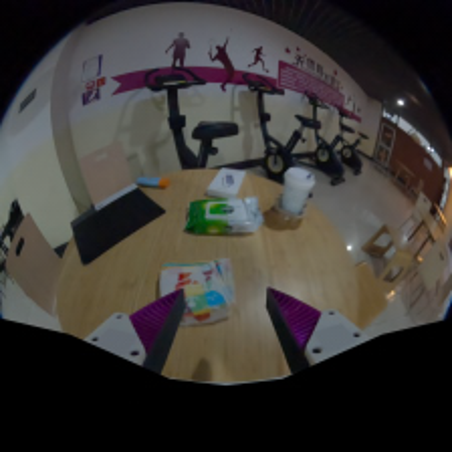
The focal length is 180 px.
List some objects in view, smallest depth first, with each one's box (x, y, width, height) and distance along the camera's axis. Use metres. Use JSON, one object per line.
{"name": "white paper cup", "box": [282, 167, 33, 47], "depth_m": 0.445}
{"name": "green wet wipes pack", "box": [186, 198, 76, 36], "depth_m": 0.485}
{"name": "white box", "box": [206, 167, 40, 31], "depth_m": 0.640}
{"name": "black exercise bike", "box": [145, 67, 93, 103], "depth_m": 0.916}
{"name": "black exercise bike", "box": [242, 73, 101, 113], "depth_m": 1.957}
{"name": "black exercise bike", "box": [335, 105, 34, 71], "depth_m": 3.193}

